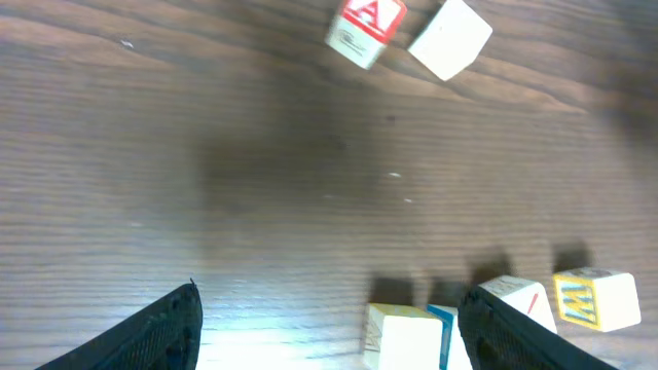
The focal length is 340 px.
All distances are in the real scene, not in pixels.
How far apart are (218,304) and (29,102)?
0.448ft

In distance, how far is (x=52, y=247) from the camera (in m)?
0.157

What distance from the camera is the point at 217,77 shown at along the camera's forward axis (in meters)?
0.186

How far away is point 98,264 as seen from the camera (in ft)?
0.529

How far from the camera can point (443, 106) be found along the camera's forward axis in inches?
8.67

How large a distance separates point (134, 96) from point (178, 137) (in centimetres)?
3.1

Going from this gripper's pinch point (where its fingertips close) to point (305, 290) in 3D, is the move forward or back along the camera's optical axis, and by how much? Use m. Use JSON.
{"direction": "forward", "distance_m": 0.090}

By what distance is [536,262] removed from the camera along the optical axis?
225mm

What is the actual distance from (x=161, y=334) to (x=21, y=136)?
15.1 cm

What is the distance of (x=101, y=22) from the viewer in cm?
17.4

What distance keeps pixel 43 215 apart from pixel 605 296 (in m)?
0.312

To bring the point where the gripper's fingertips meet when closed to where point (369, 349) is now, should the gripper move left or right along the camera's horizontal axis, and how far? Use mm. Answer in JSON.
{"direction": "right", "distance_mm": 22}

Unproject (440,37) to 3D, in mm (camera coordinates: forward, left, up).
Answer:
(192, -63, 86)

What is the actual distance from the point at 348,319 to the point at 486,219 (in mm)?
111

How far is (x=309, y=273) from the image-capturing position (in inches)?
7.34

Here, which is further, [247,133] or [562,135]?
[562,135]

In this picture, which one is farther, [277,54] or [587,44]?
[587,44]

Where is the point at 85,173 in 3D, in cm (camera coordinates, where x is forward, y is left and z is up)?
(16.4, 12.2, 0.6)

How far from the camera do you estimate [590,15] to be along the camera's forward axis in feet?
0.869

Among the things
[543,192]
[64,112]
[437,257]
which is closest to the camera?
[64,112]

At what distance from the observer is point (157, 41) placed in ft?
0.589

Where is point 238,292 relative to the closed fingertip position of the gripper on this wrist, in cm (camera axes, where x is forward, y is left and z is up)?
(8.1, 4.8, -2.3)

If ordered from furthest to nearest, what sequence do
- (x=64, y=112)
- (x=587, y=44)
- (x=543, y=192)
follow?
(x=587, y=44)
(x=543, y=192)
(x=64, y=112)

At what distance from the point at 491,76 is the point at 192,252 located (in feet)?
0.735

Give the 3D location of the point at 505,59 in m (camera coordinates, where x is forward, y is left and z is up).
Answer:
(0.238, -0.125, 0.091)

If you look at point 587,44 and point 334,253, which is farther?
point 587,44

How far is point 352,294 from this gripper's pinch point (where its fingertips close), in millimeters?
101
